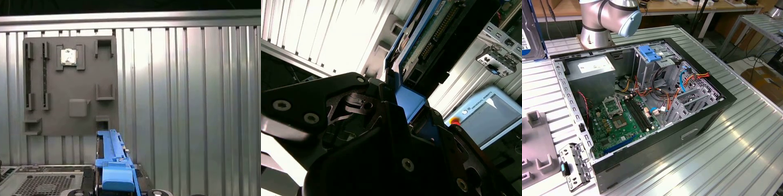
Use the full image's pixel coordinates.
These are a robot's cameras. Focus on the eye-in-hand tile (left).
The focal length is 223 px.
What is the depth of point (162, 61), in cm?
49.3
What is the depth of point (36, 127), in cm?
46.8
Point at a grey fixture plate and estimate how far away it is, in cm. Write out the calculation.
Location: (69, 87)
Opposite edges: (69, 37), (71, 135)
Apparent size = sqrt((71 - 69)^2 + (135 - 37)^2) = 98 px
True size ≈ 21.6 cm
Distance = focal length * true size / apparent size = 223 * 21.6 / 98 = 49.2 cm
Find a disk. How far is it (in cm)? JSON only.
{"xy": [113, 172], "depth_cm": 13.0}
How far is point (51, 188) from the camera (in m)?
0.368
